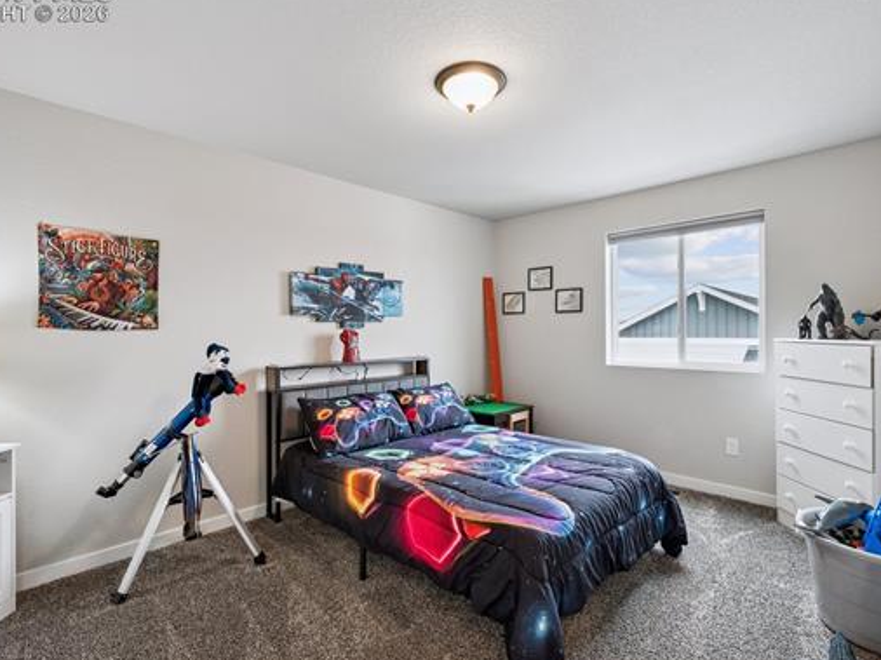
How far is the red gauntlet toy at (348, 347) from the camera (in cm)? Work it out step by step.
Edge pixels: (349, 327), (350, 363)
True span ~ 27.3 cm
Span in pixels = sqrt((350 - 349)**2 + (363 - 327)**2) = 36 px
Focal length ~ 430 px
Depth = focal length * true span / span in pixels = 430 * 27.3 / 36 = 326.1 cm
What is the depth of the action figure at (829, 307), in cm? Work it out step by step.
Edge pixels: (821, 284), (844, 339)
True span ~ 35.8 cm
Span in pixels = sqrt((844 - 821)**2 + (339 - 284)**2) = 60 px
Depth = focal length * true span / span in pixels = 430 * 35.8 / 60 = 256.6 cm
